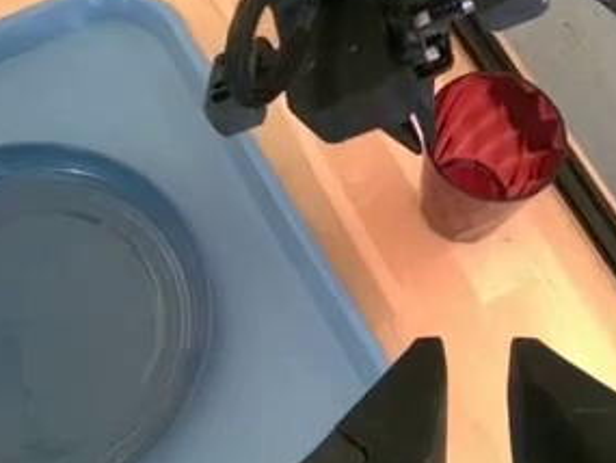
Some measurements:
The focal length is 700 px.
Please tell me the depth of pixel column 563, row 31 as seen from the camera. Measure in m.
1.542m
Please tell me the depth of pixel column 595, row 120 as seen from the camera. Measure in m.
1.463m
Please tell me the depth of pixel column 50, row 100 as seen from the camera. Measure in m.
0.578m
Please tell me the depth of pixel column 554, row 195 as seen from the camera. Measure in m.
0.539m
Please tell me the depth of pixel column 407, row 260 as seen from the camera. Measure in m.
0.525m
Please tell me the depth of pixel column 171, row 435 as seen from the camera. Measure in m.
0.487m
i need the depth for pixel column 76, row 353
Measure in m.
0.508m
In three-dimensional space, how far apart are pixel column 563, row 31 and pixel column 50, row 100 in m?
1.288m
